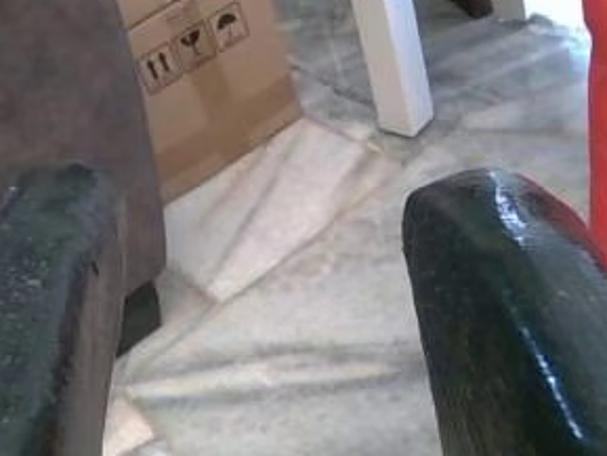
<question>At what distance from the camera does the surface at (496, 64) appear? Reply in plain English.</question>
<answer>From the lens, the surface at (496, 64) is about 113.0 cm away.</answer>
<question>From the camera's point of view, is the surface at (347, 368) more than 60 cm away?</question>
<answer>yes</answer>
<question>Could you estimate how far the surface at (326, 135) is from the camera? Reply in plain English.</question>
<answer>Measured from the camera, the surface at (326, 135) is 110.7 cm away.</answer>
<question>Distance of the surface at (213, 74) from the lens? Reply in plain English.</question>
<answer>The range from the camera to the surface at (213, 74) is 102.3 cm.</answer>
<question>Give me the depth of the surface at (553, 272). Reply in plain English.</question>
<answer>The distance between the lens and the surface at (553, 272) is 7.4 cm.</answer>
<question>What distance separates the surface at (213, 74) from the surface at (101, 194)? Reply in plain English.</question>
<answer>The Euclidean distance from the surface at (213, 74) to the surface at (101, 194) measures 95.7 cm.</answer>
